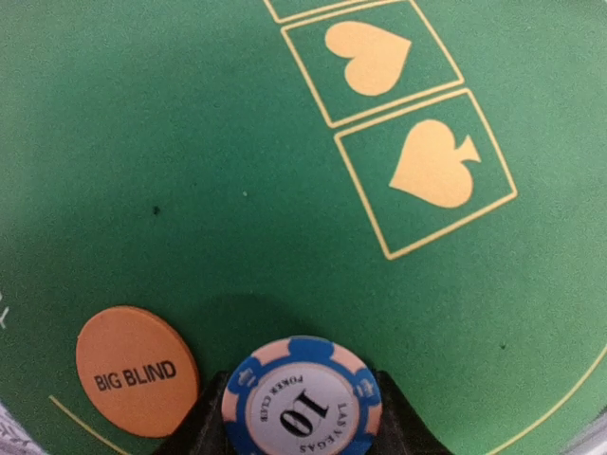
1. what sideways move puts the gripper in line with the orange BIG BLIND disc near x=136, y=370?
left: 5.5 centimeters
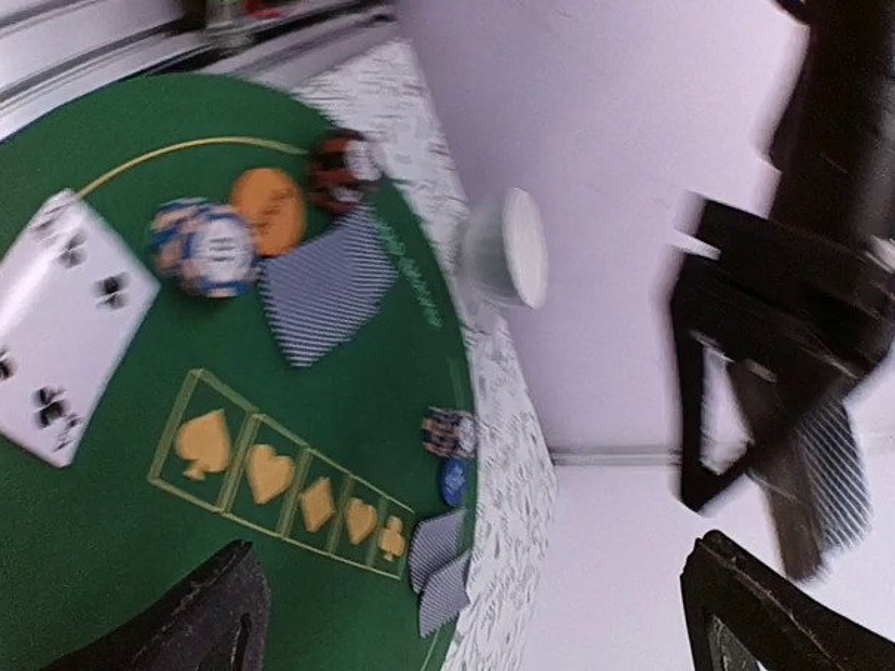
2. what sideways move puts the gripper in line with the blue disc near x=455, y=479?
left: 1.1 centimeters
